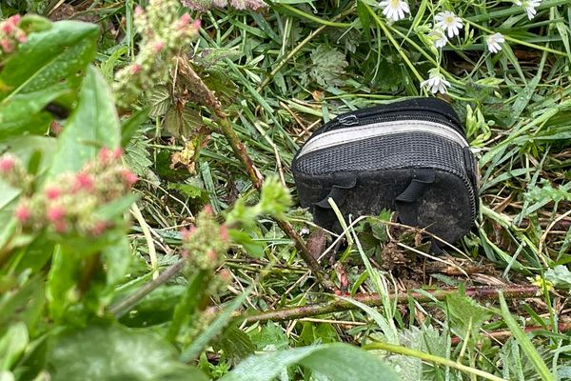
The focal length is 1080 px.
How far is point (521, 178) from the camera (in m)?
1.052
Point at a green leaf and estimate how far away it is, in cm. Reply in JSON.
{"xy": [88, 126], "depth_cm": 52.0}
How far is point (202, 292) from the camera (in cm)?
53.5
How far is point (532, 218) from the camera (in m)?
1.014
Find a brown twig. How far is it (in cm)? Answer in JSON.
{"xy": [377, 300], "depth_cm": 87.7}
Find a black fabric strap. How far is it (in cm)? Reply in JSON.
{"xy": [413, 193], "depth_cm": 96.9}
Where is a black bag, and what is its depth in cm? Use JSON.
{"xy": [391, 167], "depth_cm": 97.7}
